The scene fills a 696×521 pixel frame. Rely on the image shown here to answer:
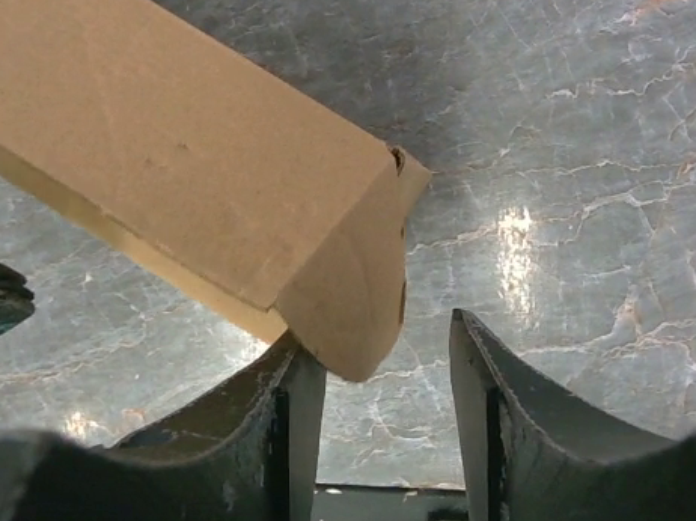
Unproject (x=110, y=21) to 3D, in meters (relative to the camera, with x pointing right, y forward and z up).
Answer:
(-0.058, 0.147, 0.058)

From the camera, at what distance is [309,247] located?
0.415ft

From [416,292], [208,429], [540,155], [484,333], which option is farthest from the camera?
[416,292]

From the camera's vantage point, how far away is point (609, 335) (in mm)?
315

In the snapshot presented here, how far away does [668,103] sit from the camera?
0.29m

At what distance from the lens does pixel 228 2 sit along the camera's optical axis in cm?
32.9

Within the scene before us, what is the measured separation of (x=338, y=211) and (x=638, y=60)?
24.1 cm

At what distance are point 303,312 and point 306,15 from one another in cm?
24.2

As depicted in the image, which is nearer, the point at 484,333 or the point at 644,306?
the point at 484,333

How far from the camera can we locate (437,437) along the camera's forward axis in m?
0.34

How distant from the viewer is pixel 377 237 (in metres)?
0.14

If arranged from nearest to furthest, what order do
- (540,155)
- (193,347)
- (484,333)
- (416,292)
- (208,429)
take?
1. (208,429)
2. (484,333)
3. (540,155)
4. (416,292)
5. (193,347)

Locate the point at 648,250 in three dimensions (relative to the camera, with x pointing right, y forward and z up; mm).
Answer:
(162, 305, 5)

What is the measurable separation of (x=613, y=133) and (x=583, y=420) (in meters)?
0.26

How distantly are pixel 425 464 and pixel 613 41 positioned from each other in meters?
0.26

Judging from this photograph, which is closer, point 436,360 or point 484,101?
point 484,101

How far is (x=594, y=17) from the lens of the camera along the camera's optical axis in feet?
0.97

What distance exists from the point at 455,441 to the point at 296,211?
9.82 inches

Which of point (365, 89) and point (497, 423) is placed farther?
point (365, 89)

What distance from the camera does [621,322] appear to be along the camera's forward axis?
313 millimetres

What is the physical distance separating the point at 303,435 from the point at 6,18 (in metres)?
0.13

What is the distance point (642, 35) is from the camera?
0.29 meters

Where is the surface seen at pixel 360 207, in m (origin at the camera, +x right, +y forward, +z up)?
(0.003, 0.136, 0.012)
